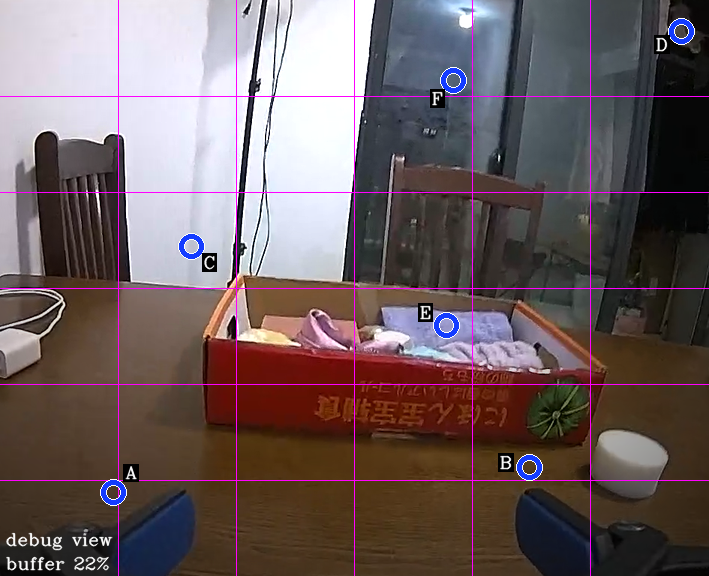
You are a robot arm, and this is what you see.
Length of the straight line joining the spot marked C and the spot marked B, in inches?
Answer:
72.7 inches.
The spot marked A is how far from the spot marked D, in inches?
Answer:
135.0 inches.
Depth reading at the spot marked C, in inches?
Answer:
81.1 inches.
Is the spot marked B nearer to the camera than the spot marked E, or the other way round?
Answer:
The spot marked B.
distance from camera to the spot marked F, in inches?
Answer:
82.2 inches.
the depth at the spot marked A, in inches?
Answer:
12.2 inches.
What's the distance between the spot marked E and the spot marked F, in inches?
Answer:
68.8 inches.
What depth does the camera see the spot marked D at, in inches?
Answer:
100.8 inches.
